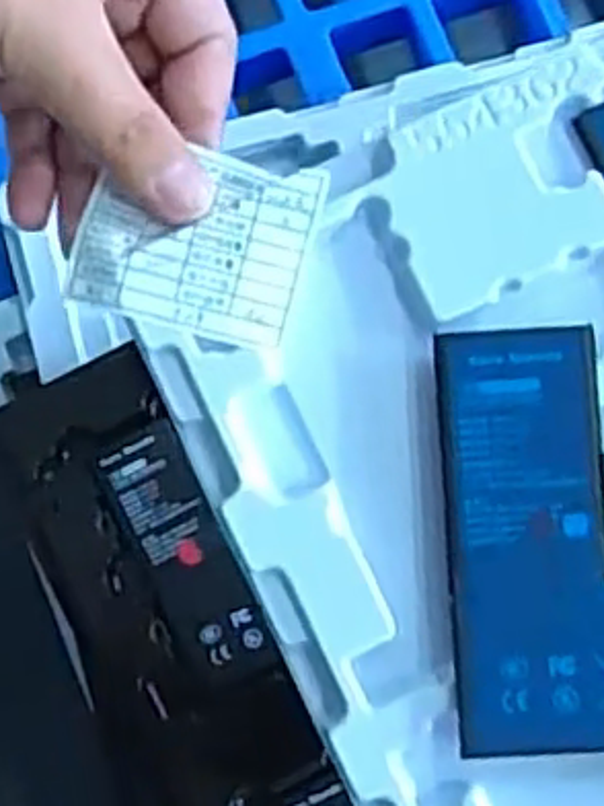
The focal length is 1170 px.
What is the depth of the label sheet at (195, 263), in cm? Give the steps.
Edges: (87, 206), (302, 266)
Real span ≈ 5.7 cm
Span in pixels = √((302 − 87)² + (266 − 206)²) = 223 px
Distance from the camera = focal length × real span / span in pixels = 1170 × 5.7 / 223 = 29.9 cm
